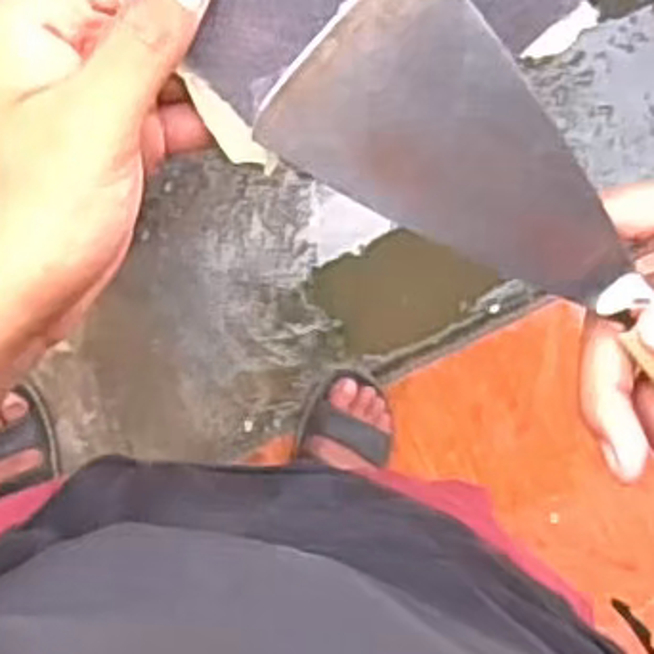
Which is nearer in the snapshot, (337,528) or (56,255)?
(56,255)

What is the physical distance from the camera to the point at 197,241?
151.7 cm

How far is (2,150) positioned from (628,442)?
198 millimetres

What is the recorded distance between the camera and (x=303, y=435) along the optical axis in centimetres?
152.3

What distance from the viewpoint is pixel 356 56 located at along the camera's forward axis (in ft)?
1.115

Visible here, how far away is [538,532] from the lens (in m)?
1.545

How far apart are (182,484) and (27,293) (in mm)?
241

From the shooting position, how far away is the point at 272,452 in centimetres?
156.4

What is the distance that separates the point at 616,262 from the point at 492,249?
0.118 feet

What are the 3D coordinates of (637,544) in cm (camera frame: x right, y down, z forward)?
(38.6, 26.9, 156.2)

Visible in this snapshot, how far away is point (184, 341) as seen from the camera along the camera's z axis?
1.532 m

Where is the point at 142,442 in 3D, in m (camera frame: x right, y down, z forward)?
(-0.231, 0.144, 1.528)

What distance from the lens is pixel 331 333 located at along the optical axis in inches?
60.76

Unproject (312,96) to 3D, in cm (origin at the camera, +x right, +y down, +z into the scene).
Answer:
(-0.4, -6.6, 34.6)

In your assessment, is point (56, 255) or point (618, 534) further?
point (618, 534)

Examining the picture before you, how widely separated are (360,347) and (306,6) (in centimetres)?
120.0

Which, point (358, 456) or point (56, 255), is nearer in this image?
point (56, 255)

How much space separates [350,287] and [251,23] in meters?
1.177

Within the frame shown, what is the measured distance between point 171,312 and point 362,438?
28.4 centimetres

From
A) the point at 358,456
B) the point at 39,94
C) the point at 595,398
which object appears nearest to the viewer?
the point at 39,94

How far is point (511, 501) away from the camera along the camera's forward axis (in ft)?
5.116

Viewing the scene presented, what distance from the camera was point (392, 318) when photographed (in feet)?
5.074

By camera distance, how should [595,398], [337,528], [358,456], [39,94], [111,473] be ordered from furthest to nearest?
[358,456]
[111,473]
[337,528]
[595,398]
[39,94]
